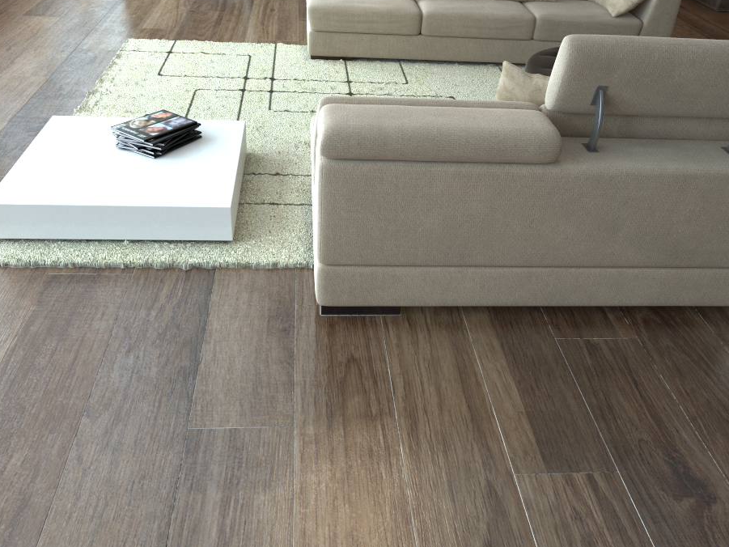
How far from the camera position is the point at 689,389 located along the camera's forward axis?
229 centimetres

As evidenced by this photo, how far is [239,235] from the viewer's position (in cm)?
291

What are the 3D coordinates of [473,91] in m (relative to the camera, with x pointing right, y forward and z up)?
(0.70, 4.60, 1.16)

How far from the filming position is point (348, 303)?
2483 millimetres

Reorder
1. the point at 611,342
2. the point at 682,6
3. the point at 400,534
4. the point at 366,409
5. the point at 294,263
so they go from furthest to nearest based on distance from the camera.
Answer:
the point at 682,6 → the point at 294,263 → the point at 611,342 → the point at 366,409 → the point at 400,534

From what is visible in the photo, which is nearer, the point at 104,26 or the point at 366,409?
the point at 366,409

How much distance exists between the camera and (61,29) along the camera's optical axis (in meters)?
5.31

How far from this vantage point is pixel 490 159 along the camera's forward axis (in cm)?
223

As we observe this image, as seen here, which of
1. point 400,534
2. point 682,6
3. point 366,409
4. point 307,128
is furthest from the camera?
point 682,6

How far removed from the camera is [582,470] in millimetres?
1978

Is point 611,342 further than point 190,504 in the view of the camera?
Yes

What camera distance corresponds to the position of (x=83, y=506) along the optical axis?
70.9 inches

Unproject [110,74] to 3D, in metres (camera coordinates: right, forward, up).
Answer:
(-1.56, 4.46, 1.22)

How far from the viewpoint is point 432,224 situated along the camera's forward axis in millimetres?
2334

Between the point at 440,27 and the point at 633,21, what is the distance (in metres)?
1.36

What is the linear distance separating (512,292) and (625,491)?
2.65 feet

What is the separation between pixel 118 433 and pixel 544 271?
4.80 feet

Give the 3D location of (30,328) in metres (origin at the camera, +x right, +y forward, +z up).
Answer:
(-1.10, 2.38, -0.18)

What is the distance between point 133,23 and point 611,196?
14.6 ft

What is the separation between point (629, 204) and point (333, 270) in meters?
1.00

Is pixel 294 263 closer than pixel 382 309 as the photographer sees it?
No

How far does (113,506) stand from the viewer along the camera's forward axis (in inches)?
70.9

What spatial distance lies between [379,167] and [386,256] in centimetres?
32
